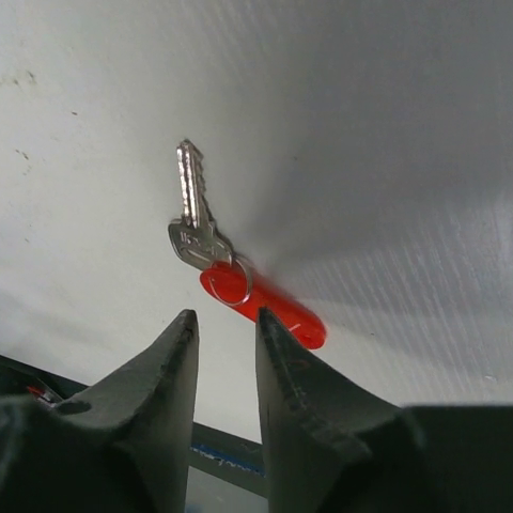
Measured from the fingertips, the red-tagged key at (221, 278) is 1.2 centimetres away.
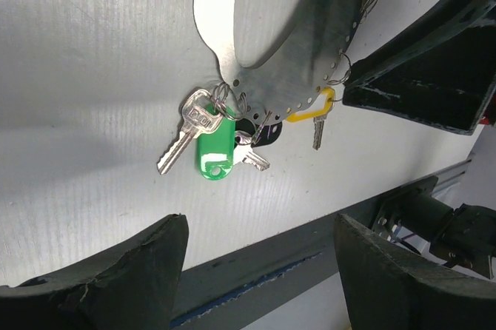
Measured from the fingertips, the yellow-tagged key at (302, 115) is 11.7 centimetres away.
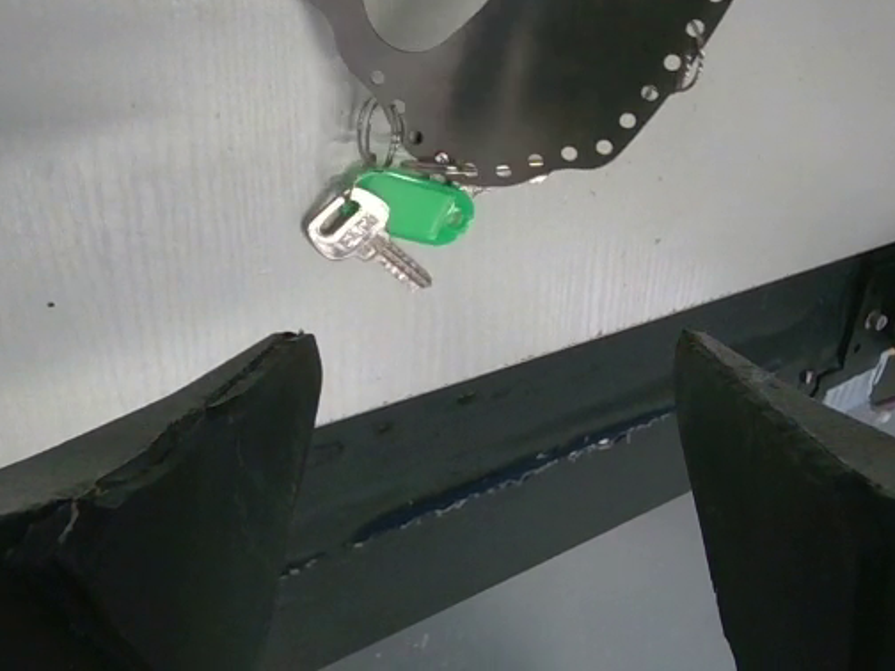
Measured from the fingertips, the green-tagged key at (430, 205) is 10.7 centimetres away.
